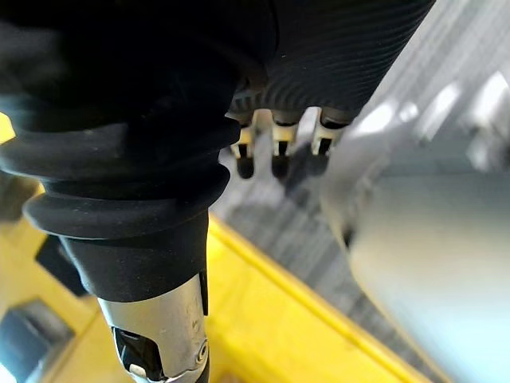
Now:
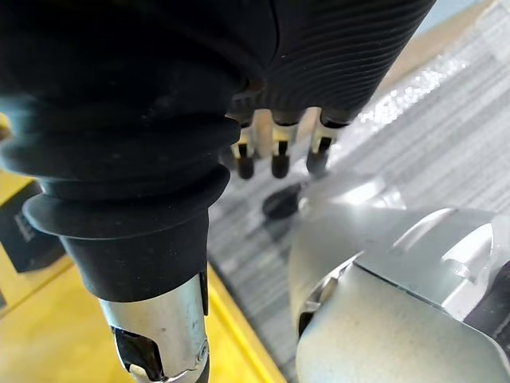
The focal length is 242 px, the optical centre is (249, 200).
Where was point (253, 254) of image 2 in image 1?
[283, 227]
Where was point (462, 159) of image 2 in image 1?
[461, 64]
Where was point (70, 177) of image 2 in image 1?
on the gripper
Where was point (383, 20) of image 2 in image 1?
on the gripper
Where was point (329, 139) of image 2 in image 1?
on the gripper
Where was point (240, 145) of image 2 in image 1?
on the gripper
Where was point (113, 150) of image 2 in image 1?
on the gripper
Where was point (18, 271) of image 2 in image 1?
[77, 299]
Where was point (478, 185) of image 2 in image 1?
[486, 84]
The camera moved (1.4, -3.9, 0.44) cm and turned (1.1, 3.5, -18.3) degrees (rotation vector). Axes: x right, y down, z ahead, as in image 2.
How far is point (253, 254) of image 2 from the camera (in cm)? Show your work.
In image 1: (283, 227)
Lens distortion: small
With the camera's turn undone = (283, 227) rotated by (-1.1, -3.5, 18.3) degrees = (257, 238)
Shift in y = 238 - 254 = -16 px
Pixels from centre = 238 - 200 = 38 px
Depth = (focal length * move down - pixels from centre * move ahead) / shift = (242 * (-3.9) - 38 * 0.44) / (-16) = (-943.8 - 16.72) / (-16) = -960.52 / (-16) = 60.0 cm
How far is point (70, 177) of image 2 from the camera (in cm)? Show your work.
In image 1: it moves with the camera, so can't triangulate
Estimated depth: about 4.8 cm
